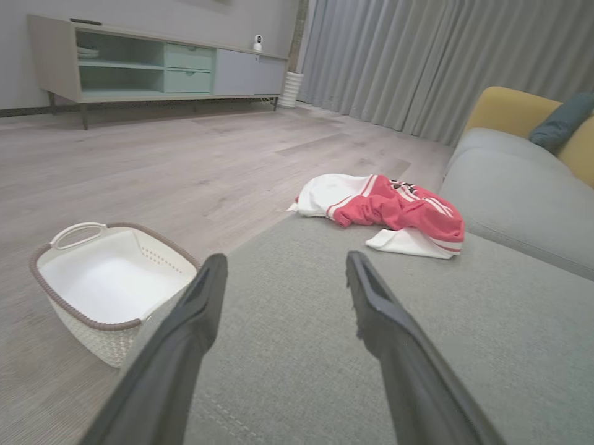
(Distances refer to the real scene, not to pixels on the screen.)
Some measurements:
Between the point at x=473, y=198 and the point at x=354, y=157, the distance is 148.9 cm.
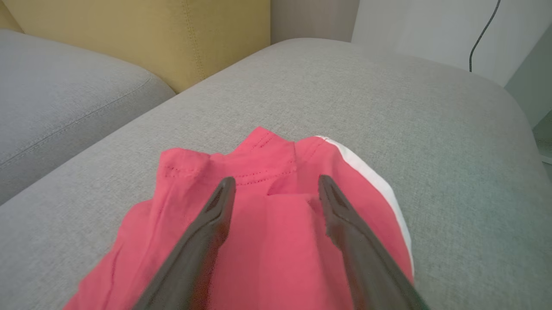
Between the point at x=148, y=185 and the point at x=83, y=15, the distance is 61.8 cm.
